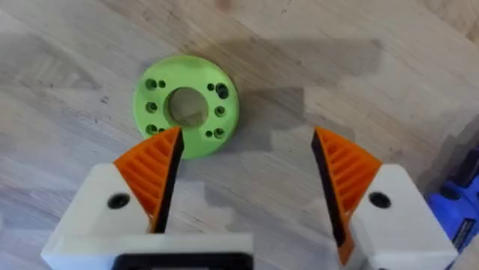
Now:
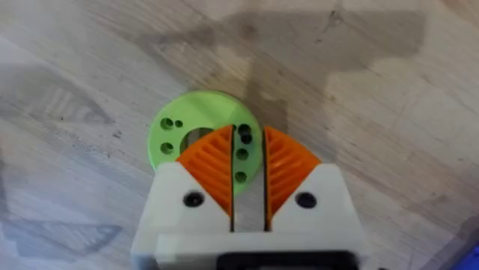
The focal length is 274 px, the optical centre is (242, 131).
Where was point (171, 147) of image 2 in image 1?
[155, 107]
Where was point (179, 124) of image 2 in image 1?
[163, 85]
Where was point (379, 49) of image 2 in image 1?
[336, 18]
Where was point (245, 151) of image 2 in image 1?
[222, 108]
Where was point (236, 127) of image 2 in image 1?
[214, 85]
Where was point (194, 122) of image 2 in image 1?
[176, 82]
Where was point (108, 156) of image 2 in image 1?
[96, 121]
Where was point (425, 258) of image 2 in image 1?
hidden
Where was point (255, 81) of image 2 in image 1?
[230, 47]
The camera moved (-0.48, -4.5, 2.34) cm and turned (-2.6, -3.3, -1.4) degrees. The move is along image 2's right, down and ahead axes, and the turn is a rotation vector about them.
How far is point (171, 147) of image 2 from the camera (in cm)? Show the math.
In image 1: (155, 107)
Lens distortion: small
Corrected for the turn = (155, 107) rotated by (2.6, 3.3, 1.4) degrees = (172, 93)
Shift in y = 93 - 147 = -54 px
Pixels from centre = 93 - 131 = -38 px
Depth = (focal length · move down - pixels from centre · move ahead) / shift = (274 · (-4.5) - (-38) · 2.34) / (-54) = (-1233 - (-88.92)) / (-54) = -1144.08 / (-54) = 21.2 cm
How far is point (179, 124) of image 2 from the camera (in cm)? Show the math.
In image 1: (163, 85)
Lens distortion: small
Corrected for the turn = (163, 85) rotated by (2.6, 3.3, 1.4) degrees = (181, 71)
Shift in y = 71 - 124 = -53 px
Pixels from centre = 71 - 131 = -60 px
Depth = (focal length · move down - pixels from centre · move ahead) / shift = (274 · (-4.5) - (-60) · 2.34) / (-53) = (-1233 - (-140.4)) / (-53) = -1092.6 / (-53) = 20.6 cm
